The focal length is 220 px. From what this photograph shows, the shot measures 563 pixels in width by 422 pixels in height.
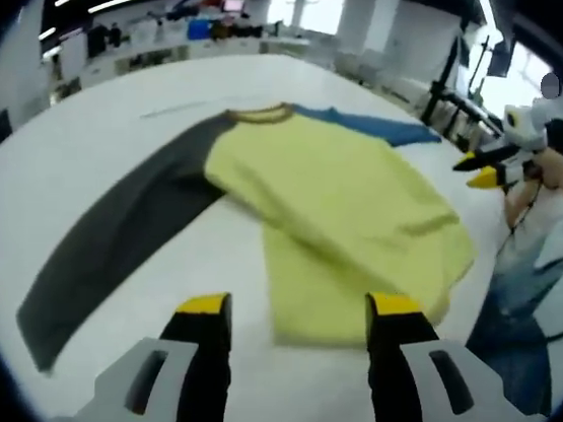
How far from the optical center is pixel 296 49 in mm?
2170

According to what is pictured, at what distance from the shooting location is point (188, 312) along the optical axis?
0.084 m

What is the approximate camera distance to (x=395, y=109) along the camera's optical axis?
1.880 ft

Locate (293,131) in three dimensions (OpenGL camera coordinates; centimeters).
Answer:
(1.9, 13.1, -33.9)

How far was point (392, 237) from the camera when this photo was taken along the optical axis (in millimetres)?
214

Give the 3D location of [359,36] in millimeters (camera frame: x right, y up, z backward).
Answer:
(1352, 3165, -2749)

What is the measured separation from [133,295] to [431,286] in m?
0.269

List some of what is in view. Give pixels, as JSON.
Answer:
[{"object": "white table", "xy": [24, 189]}]

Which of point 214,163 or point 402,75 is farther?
point 402,75

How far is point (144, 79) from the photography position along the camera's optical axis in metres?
0.520

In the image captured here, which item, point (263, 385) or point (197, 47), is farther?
point (197, 47)

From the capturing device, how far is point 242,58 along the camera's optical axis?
78.4 cm

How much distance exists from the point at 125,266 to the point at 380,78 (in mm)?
3636

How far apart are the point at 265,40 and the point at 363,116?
2276 mm

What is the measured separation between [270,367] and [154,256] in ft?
0.438

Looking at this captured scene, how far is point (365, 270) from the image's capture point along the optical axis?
0.164m

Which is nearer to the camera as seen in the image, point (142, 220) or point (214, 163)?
point (142, 220)

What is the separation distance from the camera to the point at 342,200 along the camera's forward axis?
0.243 m
